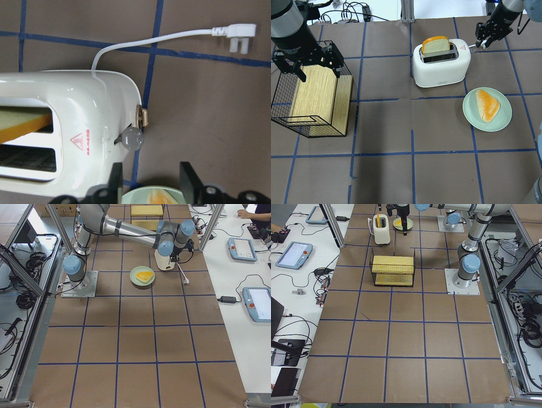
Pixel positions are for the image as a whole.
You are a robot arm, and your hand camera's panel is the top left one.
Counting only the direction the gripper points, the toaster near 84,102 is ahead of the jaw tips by 2 centimetres.
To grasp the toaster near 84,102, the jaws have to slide left.
